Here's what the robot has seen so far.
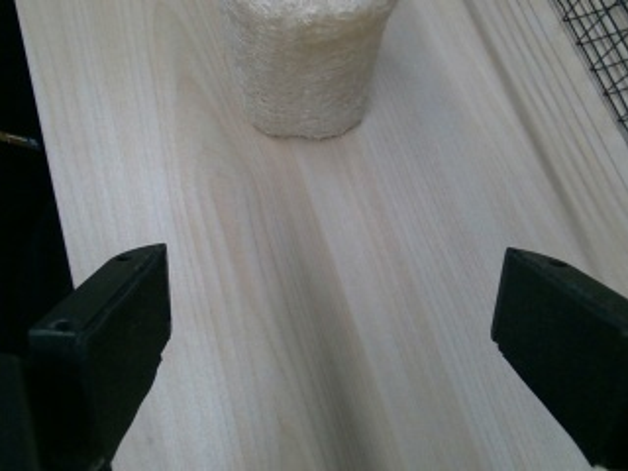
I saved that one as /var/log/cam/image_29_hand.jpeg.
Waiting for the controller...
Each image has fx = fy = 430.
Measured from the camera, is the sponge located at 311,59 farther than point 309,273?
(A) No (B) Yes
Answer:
A
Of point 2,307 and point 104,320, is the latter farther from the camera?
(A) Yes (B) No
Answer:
B
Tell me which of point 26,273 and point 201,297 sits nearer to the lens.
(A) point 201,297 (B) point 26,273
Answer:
A
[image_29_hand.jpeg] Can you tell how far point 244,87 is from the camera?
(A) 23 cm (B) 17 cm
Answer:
B
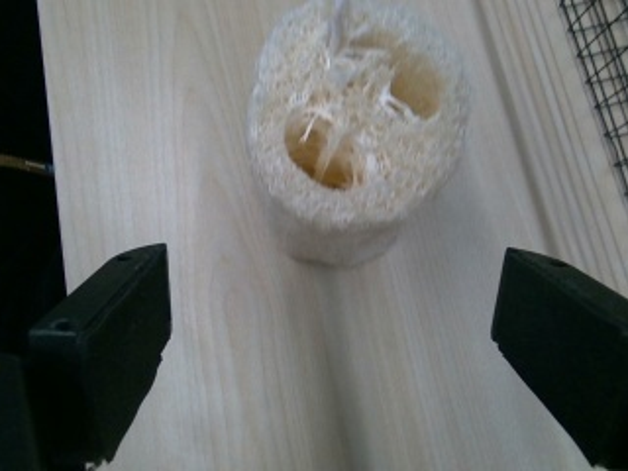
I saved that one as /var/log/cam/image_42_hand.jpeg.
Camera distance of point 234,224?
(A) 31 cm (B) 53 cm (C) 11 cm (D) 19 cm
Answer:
D
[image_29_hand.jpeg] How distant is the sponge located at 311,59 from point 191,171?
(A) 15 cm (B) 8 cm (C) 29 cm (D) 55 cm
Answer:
B
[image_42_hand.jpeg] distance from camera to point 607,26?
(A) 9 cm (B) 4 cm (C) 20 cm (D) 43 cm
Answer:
C
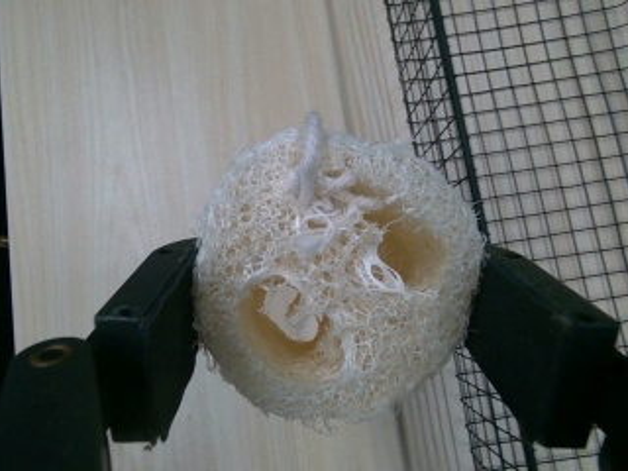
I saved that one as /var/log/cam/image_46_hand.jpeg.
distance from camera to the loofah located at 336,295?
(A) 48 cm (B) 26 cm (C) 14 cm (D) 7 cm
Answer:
D
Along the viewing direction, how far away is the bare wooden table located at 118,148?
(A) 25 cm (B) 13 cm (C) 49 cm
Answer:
A
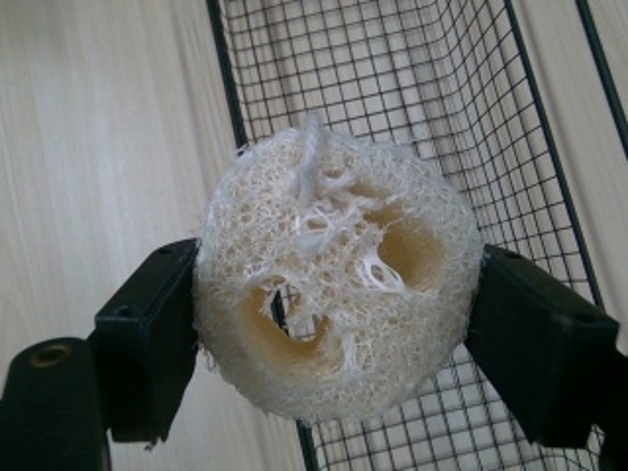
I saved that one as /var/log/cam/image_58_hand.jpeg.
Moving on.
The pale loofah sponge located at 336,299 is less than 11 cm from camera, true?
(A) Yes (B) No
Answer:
A
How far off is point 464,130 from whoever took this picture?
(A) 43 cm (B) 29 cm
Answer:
B
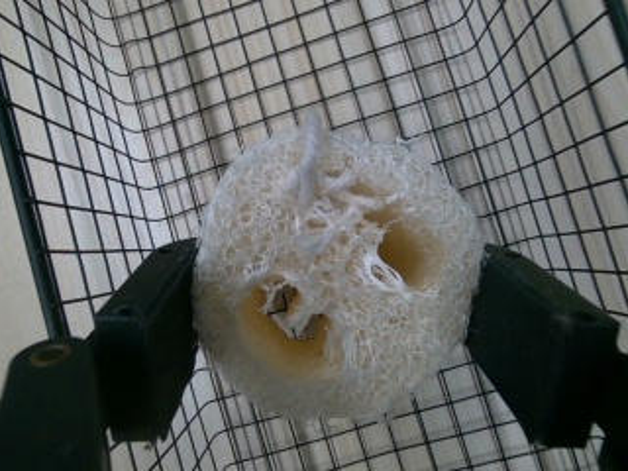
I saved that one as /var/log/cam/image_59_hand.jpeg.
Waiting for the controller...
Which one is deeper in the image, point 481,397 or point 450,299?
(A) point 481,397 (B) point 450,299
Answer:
A
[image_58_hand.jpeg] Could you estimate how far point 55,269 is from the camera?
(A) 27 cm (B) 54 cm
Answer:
A
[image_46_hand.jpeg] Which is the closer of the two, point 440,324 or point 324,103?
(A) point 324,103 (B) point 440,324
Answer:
B
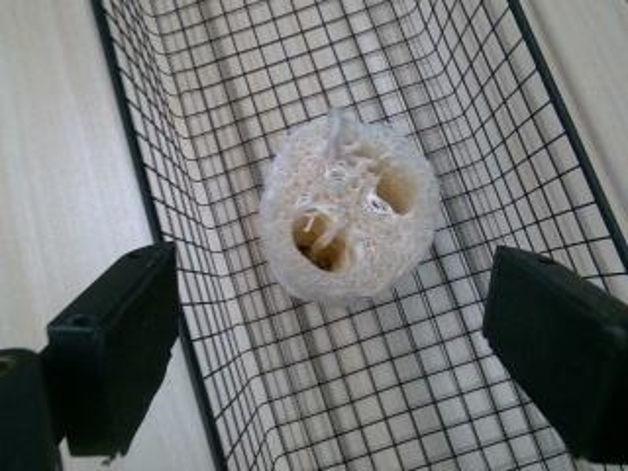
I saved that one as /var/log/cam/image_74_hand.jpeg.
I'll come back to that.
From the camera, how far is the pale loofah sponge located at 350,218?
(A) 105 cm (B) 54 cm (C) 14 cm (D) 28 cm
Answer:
C
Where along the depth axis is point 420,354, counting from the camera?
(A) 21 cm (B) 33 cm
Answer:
A
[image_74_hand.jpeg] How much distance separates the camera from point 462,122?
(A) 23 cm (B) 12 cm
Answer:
A
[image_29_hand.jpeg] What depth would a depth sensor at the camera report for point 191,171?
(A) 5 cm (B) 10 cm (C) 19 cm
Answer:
C
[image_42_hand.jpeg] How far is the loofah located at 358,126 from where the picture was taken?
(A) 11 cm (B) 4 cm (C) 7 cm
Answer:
A
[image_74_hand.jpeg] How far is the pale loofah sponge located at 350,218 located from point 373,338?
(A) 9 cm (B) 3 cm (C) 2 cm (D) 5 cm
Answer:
A
